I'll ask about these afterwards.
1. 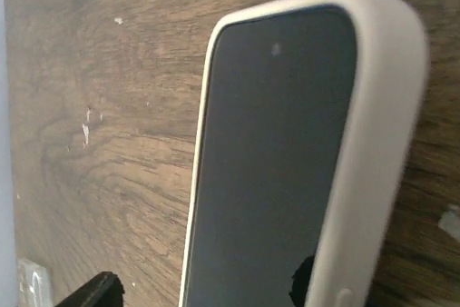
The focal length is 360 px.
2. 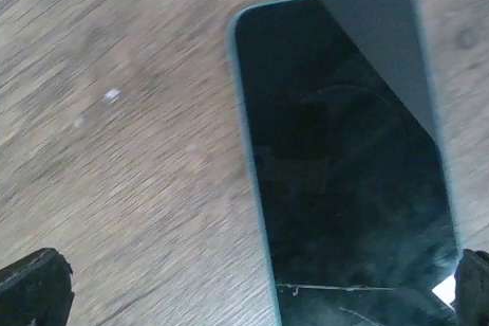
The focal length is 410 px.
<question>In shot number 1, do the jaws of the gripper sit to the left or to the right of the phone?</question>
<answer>left</answer>
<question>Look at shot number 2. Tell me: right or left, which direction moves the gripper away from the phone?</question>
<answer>left</answer>
